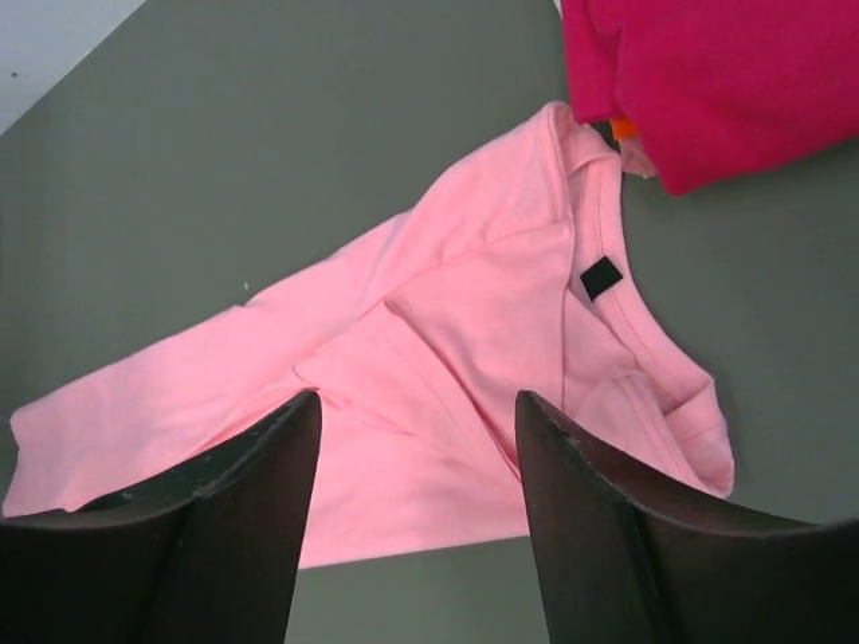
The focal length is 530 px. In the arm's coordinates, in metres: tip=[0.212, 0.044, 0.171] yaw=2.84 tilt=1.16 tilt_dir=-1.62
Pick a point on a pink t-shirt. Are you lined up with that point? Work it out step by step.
Pink t-shirt: pixel (458, 307)
Spot straight below the gripper: (565, 422)
Error right in the image ≈ -0.061 m
Error up in the image ≈ 0.071 m
Image right, in the arm's axes = (cos(yaw), sin(yaw)) = (cos(2.84), sin(2.84)) = (-0.955, 0.297)
Image up, in the arm's axes = (-sin(yaw), cos(yaw)) = (-0.297, -0.955)
Move = error right · image right + error up · image up = -0.061 · (-0.955, 0.297) + 0.071 · (-0.297, -0.955) = (0.037, -0.086) m
New position = tip + move = (0.212, 0.044) + (0.037, -0.086) = (0.249, -0.042) m
Distance to move = √(0.037² + (-0.086)²) = 0.094 m
Lined up (within 0.02 m)? 0.094 ≥ 0.02, so no
